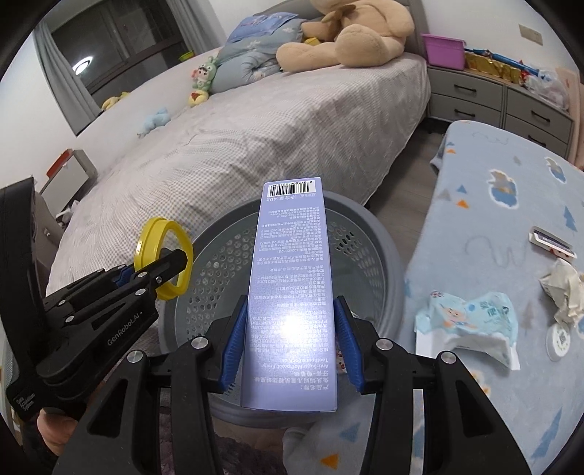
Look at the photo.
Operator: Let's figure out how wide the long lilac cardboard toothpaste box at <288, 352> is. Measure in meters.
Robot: 0.043 m.
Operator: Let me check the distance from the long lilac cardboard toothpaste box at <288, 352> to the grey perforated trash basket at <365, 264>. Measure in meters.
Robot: 0.182 m.
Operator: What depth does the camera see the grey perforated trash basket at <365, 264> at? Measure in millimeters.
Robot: 251 mm.
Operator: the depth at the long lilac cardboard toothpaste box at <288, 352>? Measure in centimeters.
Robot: 9.3 cm.
